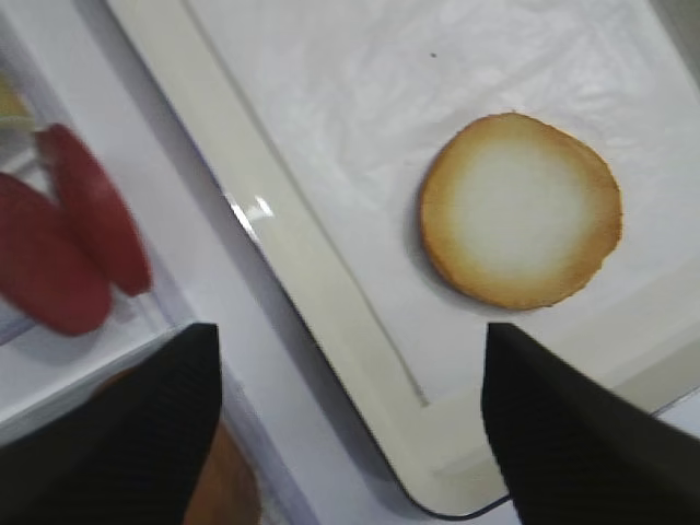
Question: Now find how far the point at column 224, row 310 is from the point at column 298, row 258. Use centimeters. Just the number.
Answer: 4.9

Question: How far does the point at column 224, row 310 lie from the point of view of this shot? Use centimeters. Just the number.
Answer: 28.9

Question: Depth reading at the point at column 93, row 158? Use centimeters. Just the number.
Answer: 21.0

Question: Need the farther of the point at column 47, row 154 and the point at column 200, row 328 from the camera.
Answer: point at column 47, row 154

